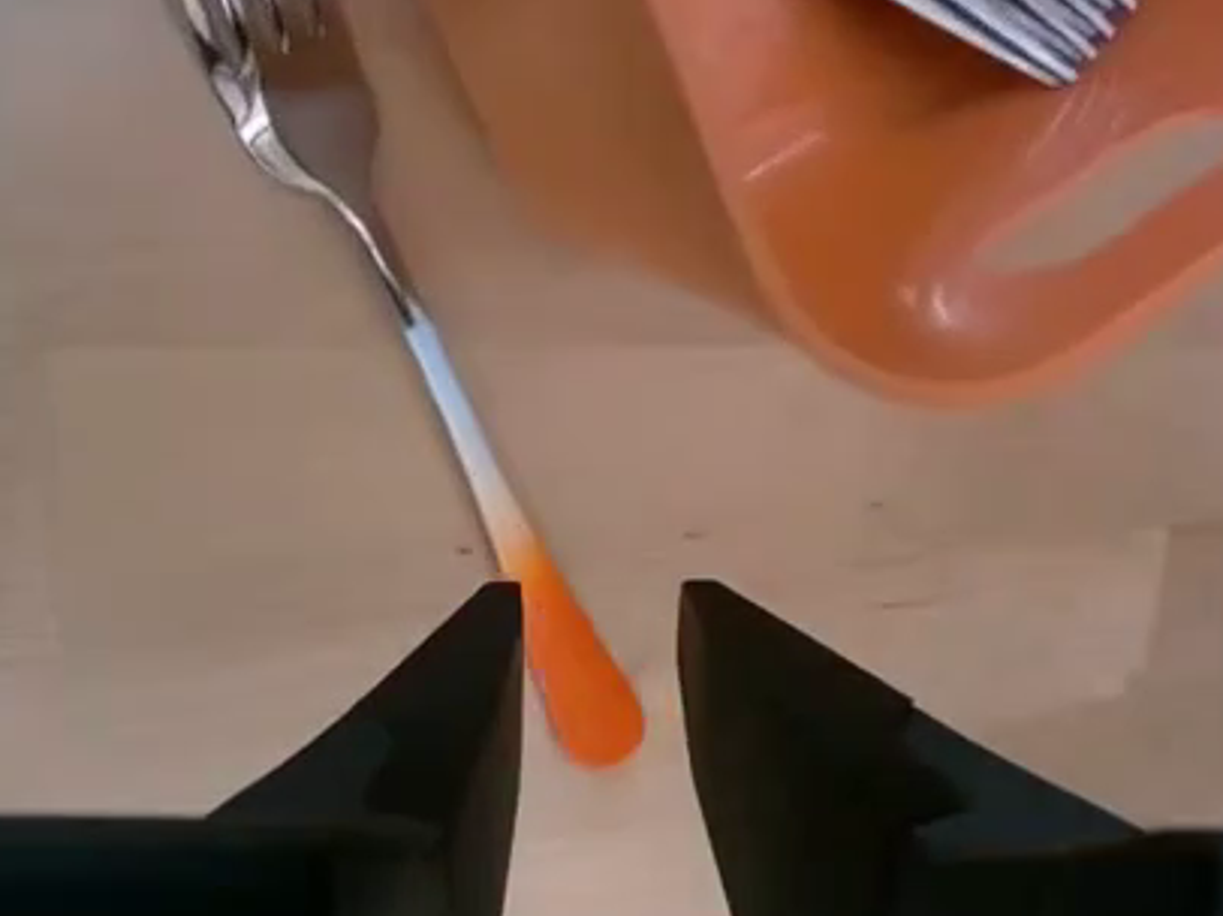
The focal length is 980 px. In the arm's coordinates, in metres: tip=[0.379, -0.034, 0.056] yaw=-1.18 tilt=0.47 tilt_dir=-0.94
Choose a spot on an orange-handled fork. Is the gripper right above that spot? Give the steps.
Orange-handled fork: at (435, 393)
Going straight down, the gripper lands at: (402, 484)
Error right in the image ~ 0.006 m
Error up in the image ~ 0.016 m
Image right, in the arm's axes = (cos(yaw), sin(yaw)) = (cos(-1.18), sin(-1.18)) = (0.381, -0.925)
Image up, in the arm's axes = (-sin(yaw), cos(yaw)) = (0.925, 0.381)
Move = error right * image right + error up * image up = 0.006 * (0.381, -0.925) + 0.016 * (0.925, 0.381) = (0.017, 0.001) m
New position = tip + move = (0.379, -0.034) + (0.017, 0.001) = (0.396, -0.033) m
Length of the move = sqrt(0.017**2 + 0.001**2) = 0.017 m
Lined up (within 0.02 m)? 0.017 < 0.02, so yes
